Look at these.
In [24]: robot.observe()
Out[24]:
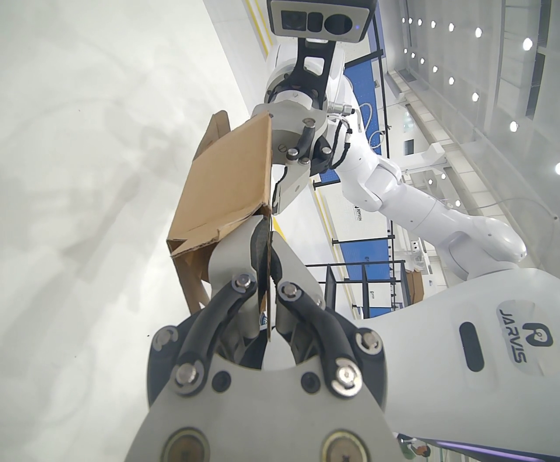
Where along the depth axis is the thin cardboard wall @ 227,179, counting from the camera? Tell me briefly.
About 0.14 m.
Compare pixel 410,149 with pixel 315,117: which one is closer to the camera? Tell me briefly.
It's pixel 315,117.
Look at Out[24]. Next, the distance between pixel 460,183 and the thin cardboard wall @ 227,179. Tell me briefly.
I get 6.10 m.
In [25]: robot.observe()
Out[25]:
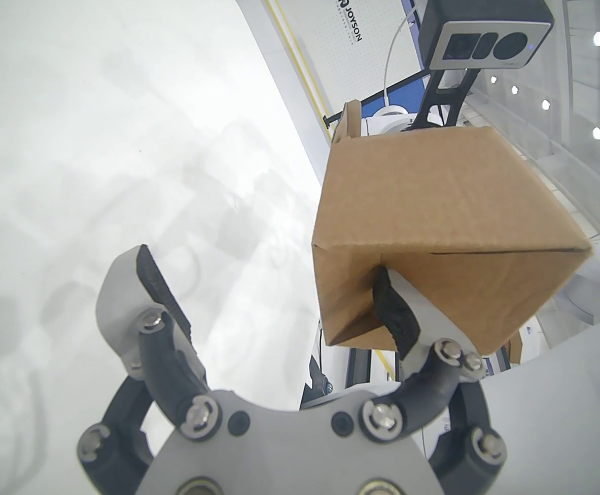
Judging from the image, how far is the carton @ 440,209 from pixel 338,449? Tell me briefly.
The distance is about 0.08 m.
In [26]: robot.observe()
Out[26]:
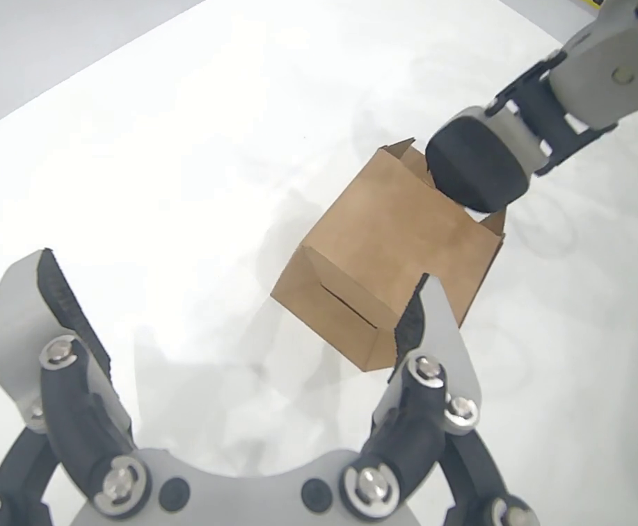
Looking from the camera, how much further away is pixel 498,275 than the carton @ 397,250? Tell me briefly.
By about 0.12 m.
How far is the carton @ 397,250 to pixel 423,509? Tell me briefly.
About 0.16 m, straight-line.
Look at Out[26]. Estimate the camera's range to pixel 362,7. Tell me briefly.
0.39 m, roughly.
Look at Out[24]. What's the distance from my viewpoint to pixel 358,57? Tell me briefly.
2.19 m, roughly.
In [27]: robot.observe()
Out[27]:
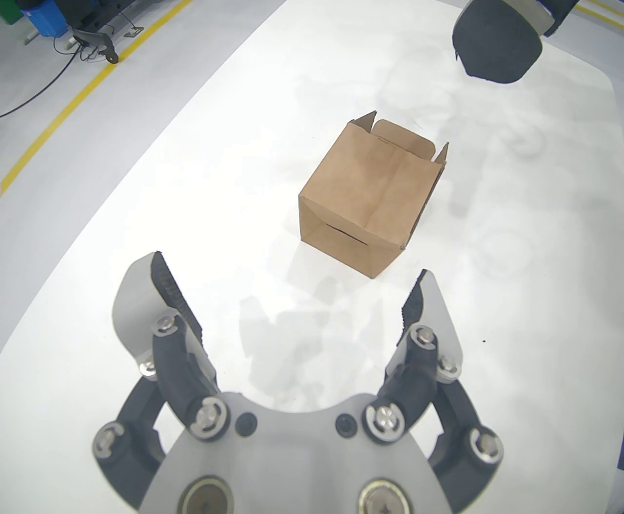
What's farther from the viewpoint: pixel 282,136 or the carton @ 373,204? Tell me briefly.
Pixel 282,136 is farther.
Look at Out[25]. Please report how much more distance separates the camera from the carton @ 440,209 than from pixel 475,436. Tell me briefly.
Close to 0.03 m.
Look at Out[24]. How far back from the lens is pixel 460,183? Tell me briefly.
Maybe 4.36 m.
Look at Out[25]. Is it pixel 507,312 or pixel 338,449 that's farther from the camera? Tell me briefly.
Pixel 507,312, by depth.
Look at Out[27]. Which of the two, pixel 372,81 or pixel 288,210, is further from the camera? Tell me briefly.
Pixel 372,81 lies farther out.
